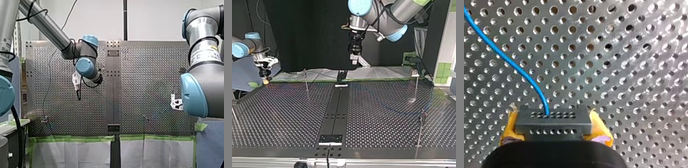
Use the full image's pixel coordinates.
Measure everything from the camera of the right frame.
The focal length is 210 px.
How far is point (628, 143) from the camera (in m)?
0.30
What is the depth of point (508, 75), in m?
0.28
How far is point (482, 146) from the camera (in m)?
0.35
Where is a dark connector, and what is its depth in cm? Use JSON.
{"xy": [553, 117], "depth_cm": 12.2}
